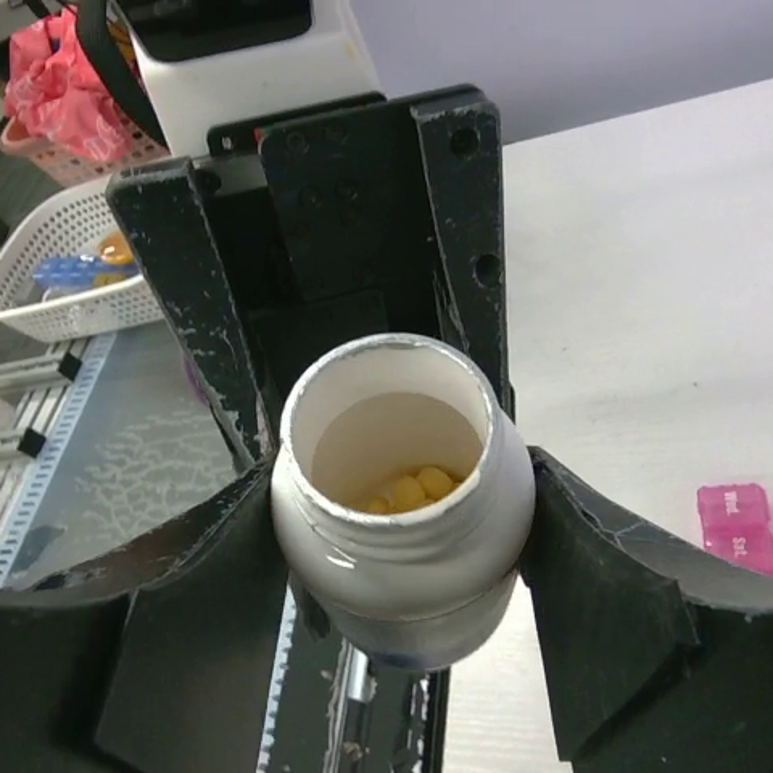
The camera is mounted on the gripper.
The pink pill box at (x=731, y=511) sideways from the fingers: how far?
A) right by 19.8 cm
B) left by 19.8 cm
A) right by 19.8 cm
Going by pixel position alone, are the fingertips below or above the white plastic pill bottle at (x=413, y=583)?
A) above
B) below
A) above
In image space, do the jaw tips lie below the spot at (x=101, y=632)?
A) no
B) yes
A) no
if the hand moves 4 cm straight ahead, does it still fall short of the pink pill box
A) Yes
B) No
A) Yes
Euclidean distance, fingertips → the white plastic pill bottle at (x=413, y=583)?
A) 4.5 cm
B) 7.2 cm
A) 4.5 cm
